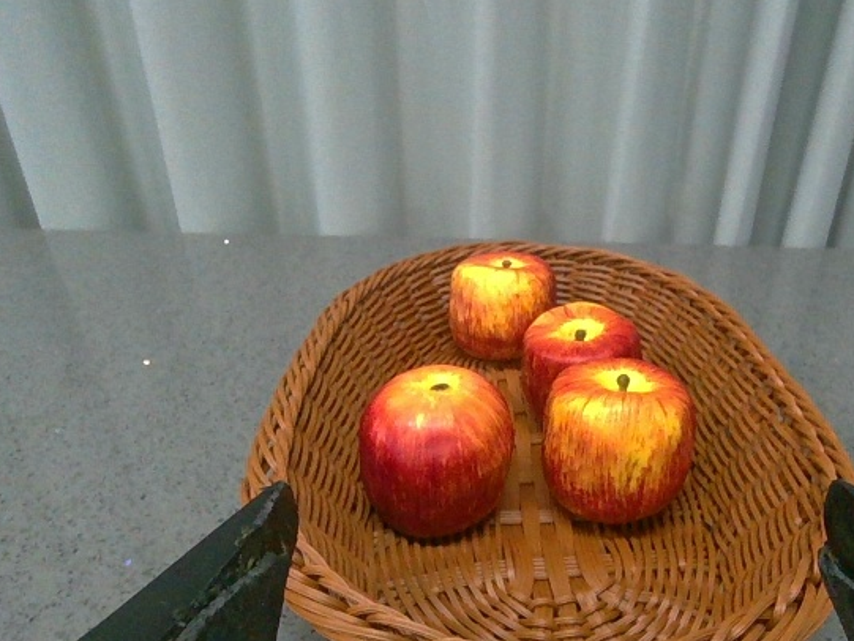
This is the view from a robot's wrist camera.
Work out how far left or right the red-and-yellow apple at (x=436, y=436) is from the claw. Report lengths in centimetres. Positive means right. Answer: -3.2
How deep is the red-and-yellow apple at (x=436, y=436) relative to the fingertips, in the gripper's pointing direction in centimetres? Answer: 12.8
